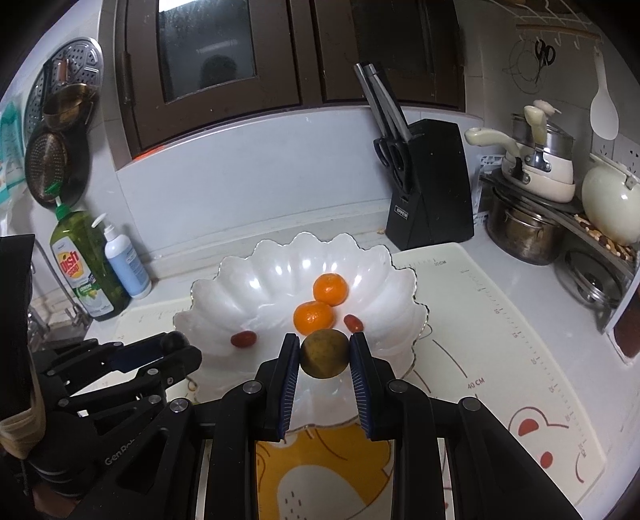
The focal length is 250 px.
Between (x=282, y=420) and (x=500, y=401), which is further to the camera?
(x=500, y=401)

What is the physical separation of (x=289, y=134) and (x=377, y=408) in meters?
0.416

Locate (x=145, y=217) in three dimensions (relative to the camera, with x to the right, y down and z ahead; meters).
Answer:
(-0.349, -0.112, 0.382)

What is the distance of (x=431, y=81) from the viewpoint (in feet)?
1.282

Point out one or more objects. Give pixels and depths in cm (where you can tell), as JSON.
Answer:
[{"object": "white pump bottle", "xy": [126, 264], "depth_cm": 35.4}, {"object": "olive-brown round fruit", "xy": [325, 353], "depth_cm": 11.3}, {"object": "black knife block", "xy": [430, 192], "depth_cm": 35.3}, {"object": "green dish soap bottle", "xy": [86, 268]}]

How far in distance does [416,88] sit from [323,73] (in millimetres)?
212

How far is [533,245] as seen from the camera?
34.1 centimetres

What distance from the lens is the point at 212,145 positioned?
13.61 inches

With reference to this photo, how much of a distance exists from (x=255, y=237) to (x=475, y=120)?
548 mm

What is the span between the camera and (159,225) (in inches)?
15.76

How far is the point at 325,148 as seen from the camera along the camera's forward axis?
39.5 cm

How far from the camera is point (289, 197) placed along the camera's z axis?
1.438ft

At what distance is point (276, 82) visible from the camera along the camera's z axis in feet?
1.159

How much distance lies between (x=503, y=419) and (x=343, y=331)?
226 millimetres

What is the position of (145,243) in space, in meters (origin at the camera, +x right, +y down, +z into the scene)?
(-0.369, -0.065, 0.411)

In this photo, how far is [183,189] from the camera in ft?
1.233

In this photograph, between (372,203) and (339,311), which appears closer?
(339,311)

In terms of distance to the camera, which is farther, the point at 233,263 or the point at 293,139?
the point at 293,139
